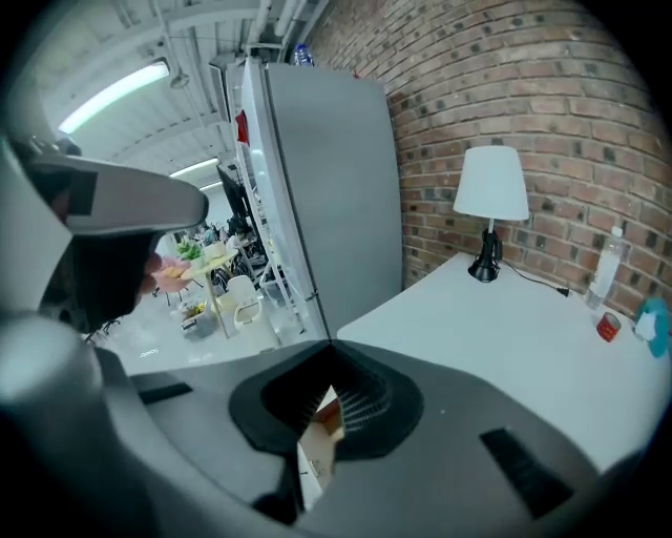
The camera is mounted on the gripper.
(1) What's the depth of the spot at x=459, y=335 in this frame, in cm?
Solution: The camera sees the spot at x=459, y=335 at a depth of 26.4 cm.
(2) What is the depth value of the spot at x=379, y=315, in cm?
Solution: Looking through the camera, the spot at x=379, y=315 is about 36.9 cm away.
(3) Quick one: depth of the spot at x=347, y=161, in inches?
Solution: Looking through the camera, the spot at x=347, y=161 is about 19.8 in away.
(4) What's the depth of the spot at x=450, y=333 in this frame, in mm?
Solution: The distance from the camera to the spot at x=450, y=333 is 275 mm.
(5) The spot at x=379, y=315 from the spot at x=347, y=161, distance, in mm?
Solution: Between the spot at x=379, y=315 and the spot at x=347, y=161, the distance is 509 mm.
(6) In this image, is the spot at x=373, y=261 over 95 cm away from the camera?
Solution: no
